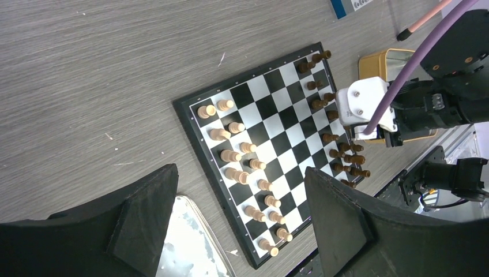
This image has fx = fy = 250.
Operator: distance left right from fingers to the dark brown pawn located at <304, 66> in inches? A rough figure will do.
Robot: 4 inches right
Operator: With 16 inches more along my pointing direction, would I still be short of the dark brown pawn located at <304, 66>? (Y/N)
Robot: N
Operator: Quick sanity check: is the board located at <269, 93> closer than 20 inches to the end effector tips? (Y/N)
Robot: Y
